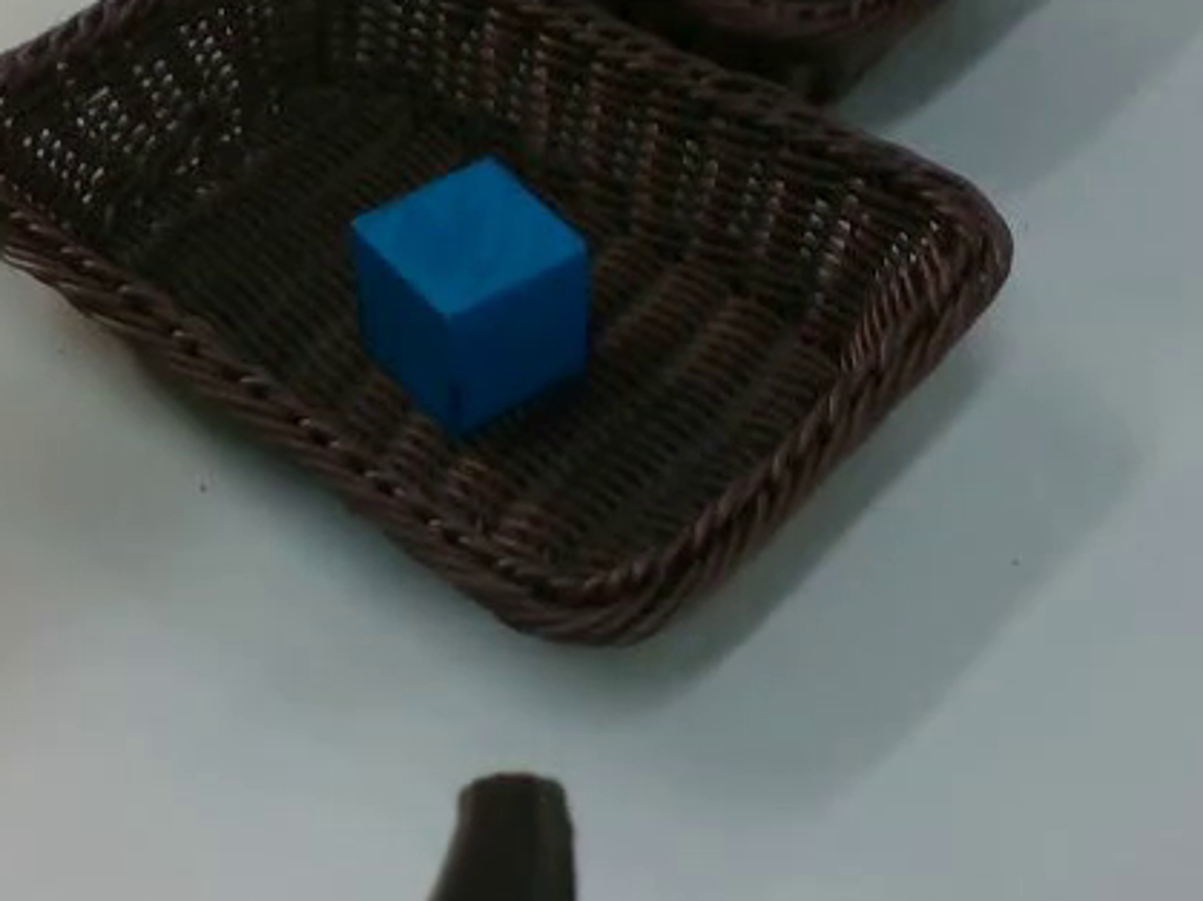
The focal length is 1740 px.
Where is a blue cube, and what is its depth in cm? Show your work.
Pixel: (469, 268)
Endpoints: (422, 188), (527, 399)
Apparent size = √((527 − 422)² + (399 − 188)²) = 236 px
True size ≈ 6.8 cm
Depth = focal length × true size ÷ apparent size = 1740 × 6.8 ÷ 236 = 50.1 cm
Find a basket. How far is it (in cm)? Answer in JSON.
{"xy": [170, 156], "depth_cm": 58.8}
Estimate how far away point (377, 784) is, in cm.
44.5
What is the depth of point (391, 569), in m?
0.490
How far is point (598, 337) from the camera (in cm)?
53.1
